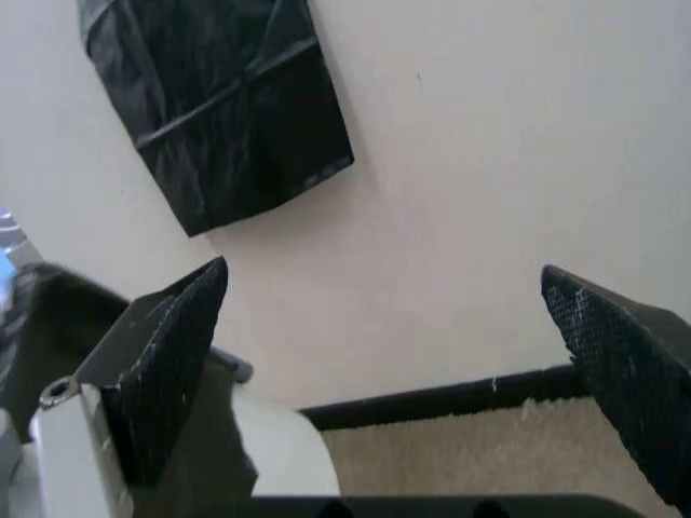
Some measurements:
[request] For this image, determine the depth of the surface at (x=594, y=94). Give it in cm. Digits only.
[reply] 37.7
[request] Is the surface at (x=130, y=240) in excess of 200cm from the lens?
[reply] no
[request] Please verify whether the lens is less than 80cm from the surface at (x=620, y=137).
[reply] yes
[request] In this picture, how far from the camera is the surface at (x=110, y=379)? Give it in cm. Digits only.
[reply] 6.8
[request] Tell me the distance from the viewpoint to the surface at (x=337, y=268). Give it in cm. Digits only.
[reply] 56.1
